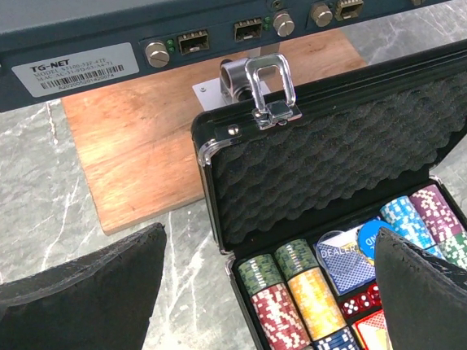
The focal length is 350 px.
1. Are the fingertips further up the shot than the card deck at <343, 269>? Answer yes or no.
Yes
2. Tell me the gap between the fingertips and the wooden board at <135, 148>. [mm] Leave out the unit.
368
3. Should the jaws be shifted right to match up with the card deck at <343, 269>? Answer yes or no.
Yes
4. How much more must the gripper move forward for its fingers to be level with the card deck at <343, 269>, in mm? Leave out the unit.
104
